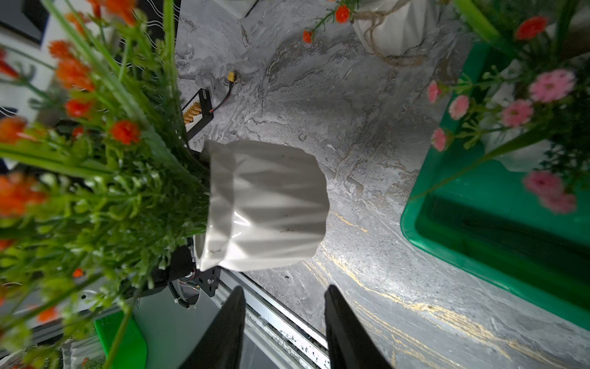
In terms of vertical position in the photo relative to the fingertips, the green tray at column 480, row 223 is further up.
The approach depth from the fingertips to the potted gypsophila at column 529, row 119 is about 26 mm.
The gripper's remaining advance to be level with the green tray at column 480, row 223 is 99 mm.
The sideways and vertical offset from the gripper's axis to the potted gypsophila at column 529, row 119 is 100 mm to the right and 71 mm up.
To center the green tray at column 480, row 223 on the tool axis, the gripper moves 185 mm to the right and 35 mm down.
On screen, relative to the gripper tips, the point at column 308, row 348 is lower.
